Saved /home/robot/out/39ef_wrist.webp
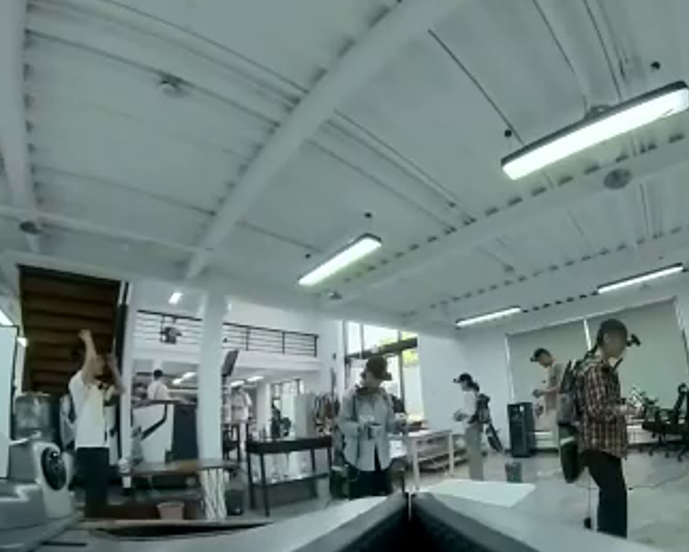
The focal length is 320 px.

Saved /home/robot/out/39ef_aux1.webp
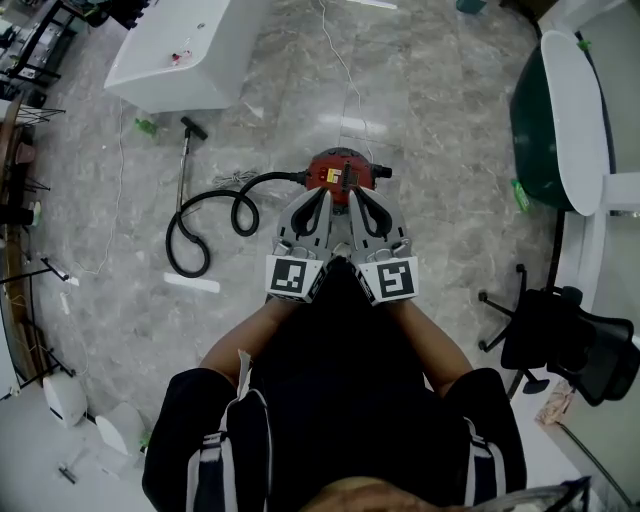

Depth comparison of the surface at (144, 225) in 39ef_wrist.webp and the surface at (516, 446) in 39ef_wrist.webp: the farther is the surface at (516, 446) in 39ef_wrist.webp.
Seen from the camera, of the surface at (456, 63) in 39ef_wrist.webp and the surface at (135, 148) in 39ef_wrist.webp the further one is the surface at (135, 148) in 39ef_wrist.webp.
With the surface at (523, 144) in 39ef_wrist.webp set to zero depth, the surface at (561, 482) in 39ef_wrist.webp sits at seventy-nine centimetres.
